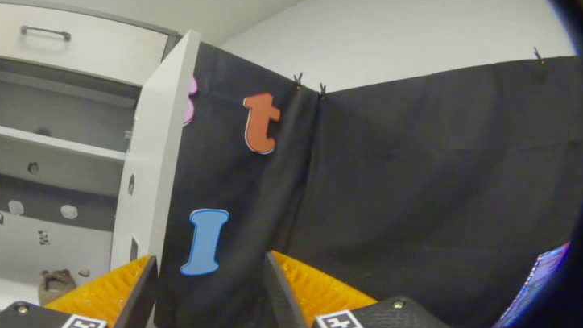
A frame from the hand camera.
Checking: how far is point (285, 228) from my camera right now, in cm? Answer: 101.5 cm
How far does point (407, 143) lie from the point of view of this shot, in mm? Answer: 917 mm
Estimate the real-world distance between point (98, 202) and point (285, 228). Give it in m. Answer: 0.695 m
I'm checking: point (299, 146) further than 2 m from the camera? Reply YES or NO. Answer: NO
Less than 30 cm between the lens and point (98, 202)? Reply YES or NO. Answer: NO
